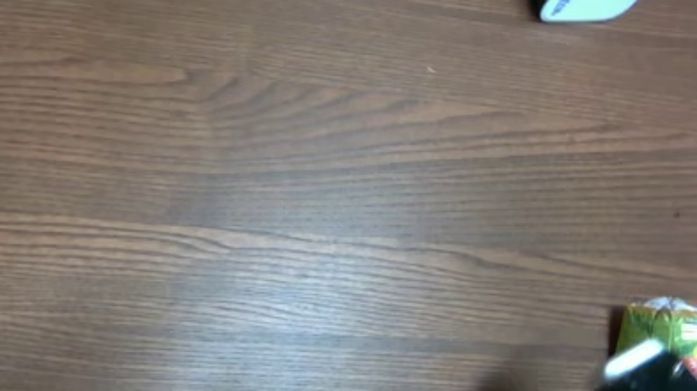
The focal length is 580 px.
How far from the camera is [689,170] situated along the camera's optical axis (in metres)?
0.537

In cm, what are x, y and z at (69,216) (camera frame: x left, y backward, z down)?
(19.1, -37.5, 1.4)

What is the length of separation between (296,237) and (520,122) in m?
0.219

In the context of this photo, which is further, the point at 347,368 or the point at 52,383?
the point at 347,368

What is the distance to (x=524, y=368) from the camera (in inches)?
17.21

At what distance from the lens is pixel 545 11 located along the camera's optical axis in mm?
524

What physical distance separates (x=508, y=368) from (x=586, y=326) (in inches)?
3.03

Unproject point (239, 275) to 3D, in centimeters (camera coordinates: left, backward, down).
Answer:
(7.7, -39.6, 5.6)

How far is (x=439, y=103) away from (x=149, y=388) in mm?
312

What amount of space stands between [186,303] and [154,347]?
1.42 inches

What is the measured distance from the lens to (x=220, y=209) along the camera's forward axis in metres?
0.406

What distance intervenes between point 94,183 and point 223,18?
0.165m

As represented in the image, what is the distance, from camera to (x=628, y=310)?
0.474 m

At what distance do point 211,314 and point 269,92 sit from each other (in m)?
0.174

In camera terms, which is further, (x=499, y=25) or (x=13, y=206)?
(x=499, y=25)

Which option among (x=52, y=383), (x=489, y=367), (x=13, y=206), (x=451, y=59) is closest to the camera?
(x=52, y=383)

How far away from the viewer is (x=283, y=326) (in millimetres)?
395

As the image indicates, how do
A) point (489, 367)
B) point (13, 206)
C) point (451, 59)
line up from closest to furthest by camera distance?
point (13, 206)
point (489, 367)
point (451, 59)

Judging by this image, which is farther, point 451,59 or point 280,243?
point 451,59

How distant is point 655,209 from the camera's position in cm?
51.4

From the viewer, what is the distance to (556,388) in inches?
17.30

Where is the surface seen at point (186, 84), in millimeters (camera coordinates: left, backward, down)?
(122, -427, -83)

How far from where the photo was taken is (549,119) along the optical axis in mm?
511
